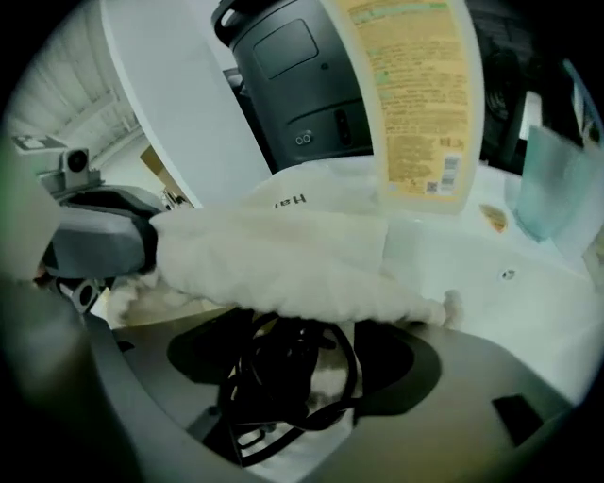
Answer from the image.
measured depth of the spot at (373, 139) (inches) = 3.9
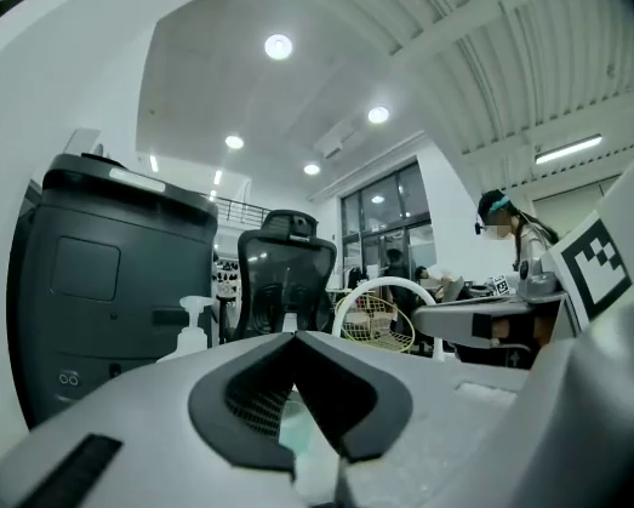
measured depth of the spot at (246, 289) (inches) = 31.0
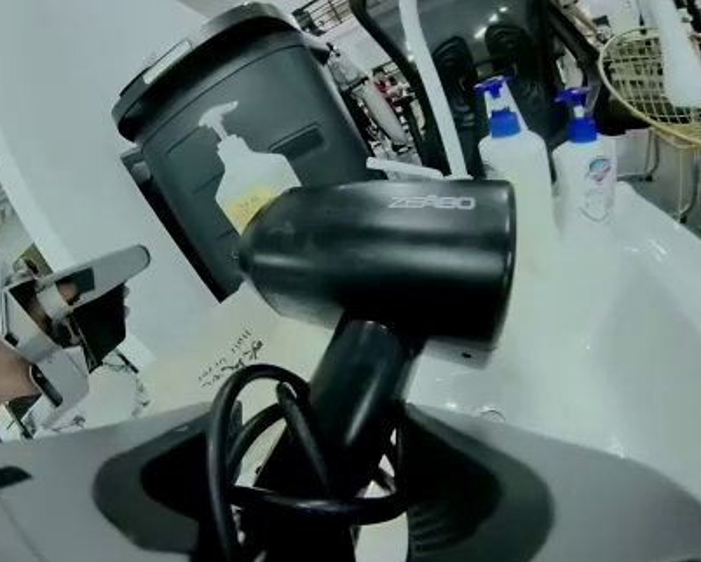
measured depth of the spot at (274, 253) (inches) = 4.4
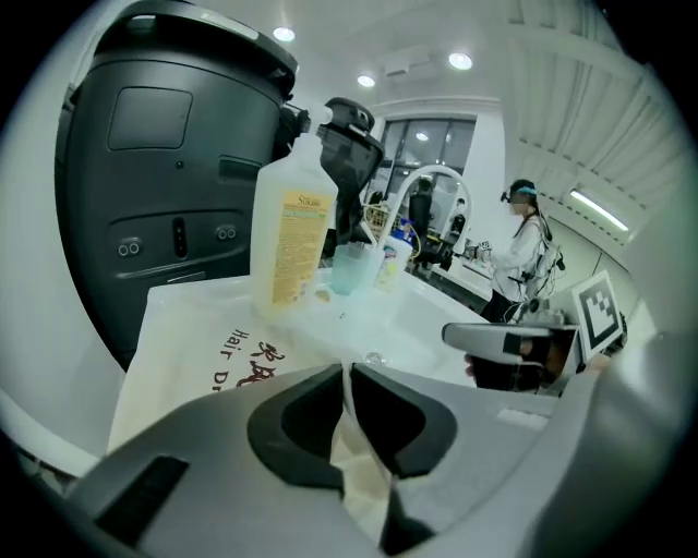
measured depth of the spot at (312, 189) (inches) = 7.1
